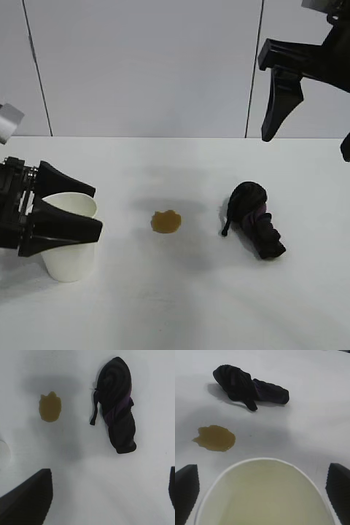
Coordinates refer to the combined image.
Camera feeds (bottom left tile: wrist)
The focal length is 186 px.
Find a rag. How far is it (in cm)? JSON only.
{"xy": [118, 412], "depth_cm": 24.9}
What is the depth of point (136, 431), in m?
0.265
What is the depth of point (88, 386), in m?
0.284
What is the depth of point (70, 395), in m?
0.291
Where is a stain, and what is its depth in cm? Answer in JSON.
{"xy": [50, 406], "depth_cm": 29.8}
